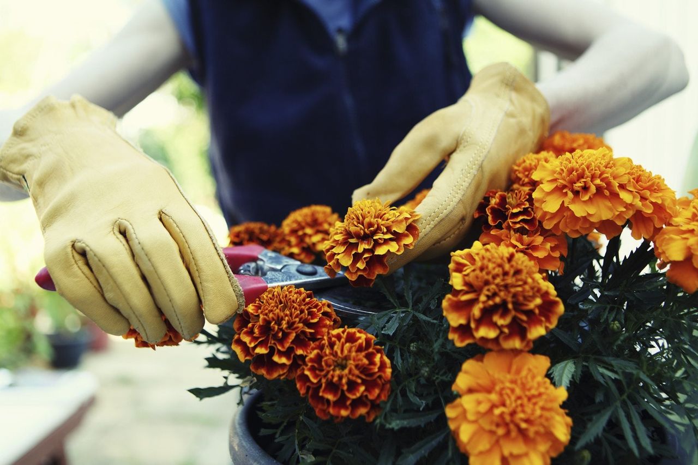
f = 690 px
The depth of the spot at (378, 27) exceeds that of the tan leather glove seen at (468, 154) by 21.4 centimetres.
The depth of the vest zipper seen at (351, 103) exceeds that of the deep red marigold flower seen at (499, 299) by 33.5 centimetres.
The depth of the spot at (517, 104) exceeds that of the spot at (70, 217) by 6.4 centimetres.
The depth of the pruning shears seen at (274, 275) exceeds that of the spot at (347, 360) by 7.6 centimetres.
The distance from the vest zipper seen at (351, 103) to the tan leather glove seen at (468, 154) is 25.1 centimetres.
